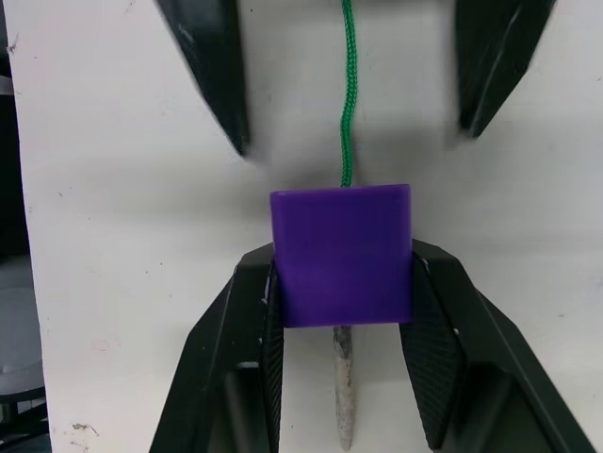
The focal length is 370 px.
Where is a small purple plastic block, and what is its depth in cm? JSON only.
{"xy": [342, 240], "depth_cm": 7.7}
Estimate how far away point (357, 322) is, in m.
0.079
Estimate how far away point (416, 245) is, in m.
0.086
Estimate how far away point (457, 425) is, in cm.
6.2
